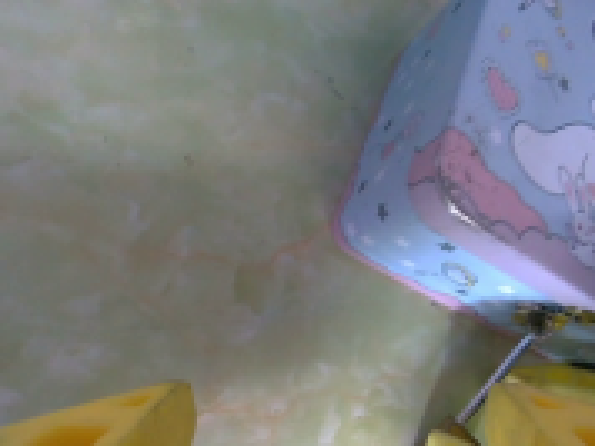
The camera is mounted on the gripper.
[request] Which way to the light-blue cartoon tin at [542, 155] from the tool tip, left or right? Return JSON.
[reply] {"estimate": "right"}
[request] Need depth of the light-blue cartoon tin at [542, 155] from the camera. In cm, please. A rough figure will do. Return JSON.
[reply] {"estimate_cm": 14}
